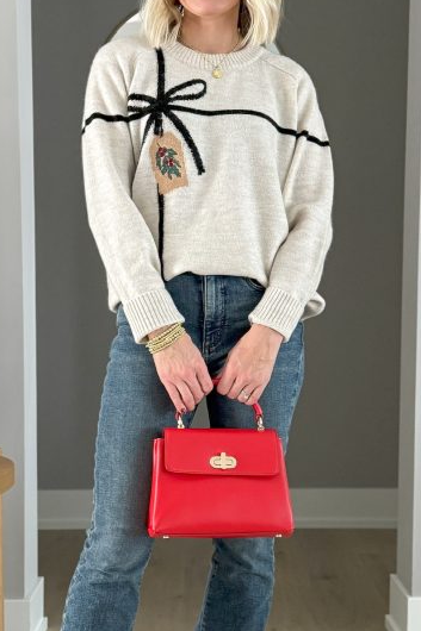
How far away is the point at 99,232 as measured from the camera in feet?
5.02

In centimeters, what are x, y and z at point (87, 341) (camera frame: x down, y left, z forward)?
(9, 42, 366)

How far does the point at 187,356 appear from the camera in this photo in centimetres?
149

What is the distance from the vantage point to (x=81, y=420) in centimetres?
366

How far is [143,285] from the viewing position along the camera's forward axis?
149 centimetres

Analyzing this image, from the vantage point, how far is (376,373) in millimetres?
3704

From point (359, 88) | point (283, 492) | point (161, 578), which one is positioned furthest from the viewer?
point (359, 88)

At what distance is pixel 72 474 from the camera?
365cm

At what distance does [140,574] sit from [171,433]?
0.24m

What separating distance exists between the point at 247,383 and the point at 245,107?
1.32 ft

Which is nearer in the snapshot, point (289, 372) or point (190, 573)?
point (289, 372)

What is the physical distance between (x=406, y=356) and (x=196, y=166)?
3.79ft

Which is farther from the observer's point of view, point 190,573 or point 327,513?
point 327,513

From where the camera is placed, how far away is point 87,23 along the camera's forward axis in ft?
11.8

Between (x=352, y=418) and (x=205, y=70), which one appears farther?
(x=352, y=418)

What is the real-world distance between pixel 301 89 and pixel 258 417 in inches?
19.6

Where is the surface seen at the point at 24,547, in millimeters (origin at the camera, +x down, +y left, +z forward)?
(526, 422, 2417)

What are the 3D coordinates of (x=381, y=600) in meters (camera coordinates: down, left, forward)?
(0.77, -0.46, 2.86)

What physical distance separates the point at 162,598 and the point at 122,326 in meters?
1.45

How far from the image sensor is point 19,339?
2.40 meters

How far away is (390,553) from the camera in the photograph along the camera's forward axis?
3.35 meters

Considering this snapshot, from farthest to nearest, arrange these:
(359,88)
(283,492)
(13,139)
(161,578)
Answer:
(359,88) > (161,578) > (13,139) > (283,492)

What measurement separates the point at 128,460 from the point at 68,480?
2192 millimetres
